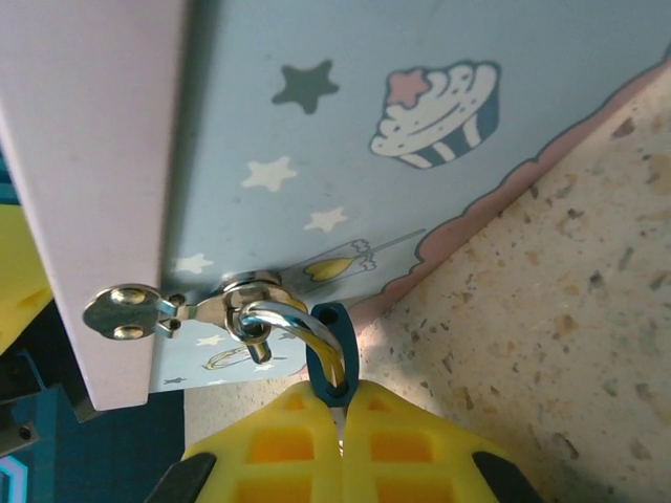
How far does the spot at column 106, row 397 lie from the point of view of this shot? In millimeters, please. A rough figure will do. 111
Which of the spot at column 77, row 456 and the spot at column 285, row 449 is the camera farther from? spot at column 77, row 456
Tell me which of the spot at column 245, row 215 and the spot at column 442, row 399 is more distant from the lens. spot at column 442, row 399
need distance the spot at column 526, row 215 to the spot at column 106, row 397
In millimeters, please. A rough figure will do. 114
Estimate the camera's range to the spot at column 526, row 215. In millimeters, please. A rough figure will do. 73
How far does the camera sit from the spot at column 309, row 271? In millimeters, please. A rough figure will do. 81
